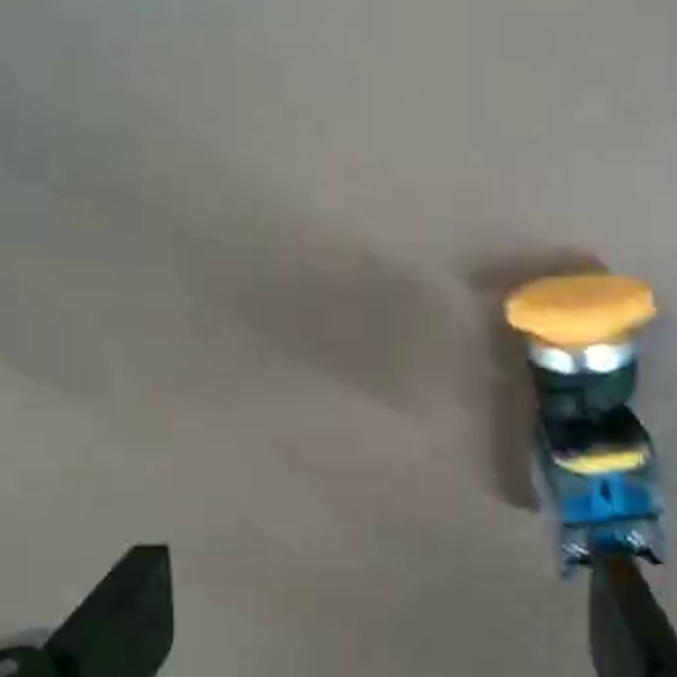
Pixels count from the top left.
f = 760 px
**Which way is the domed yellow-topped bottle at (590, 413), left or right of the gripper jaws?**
right

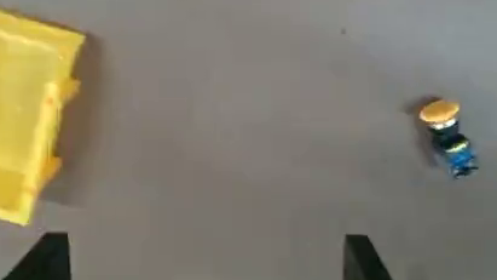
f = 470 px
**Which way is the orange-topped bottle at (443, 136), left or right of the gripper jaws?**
right

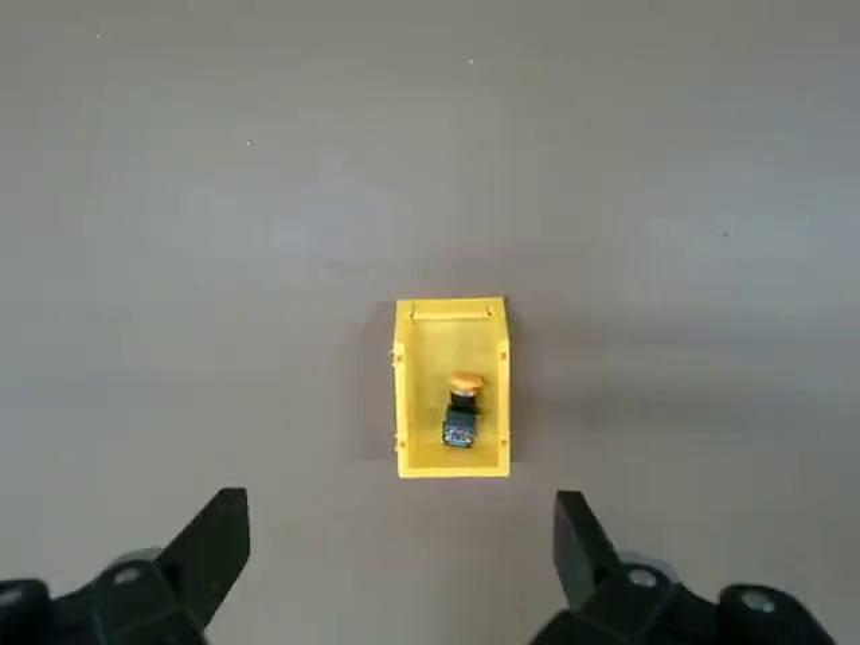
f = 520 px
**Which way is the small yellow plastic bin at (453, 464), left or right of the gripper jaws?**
right

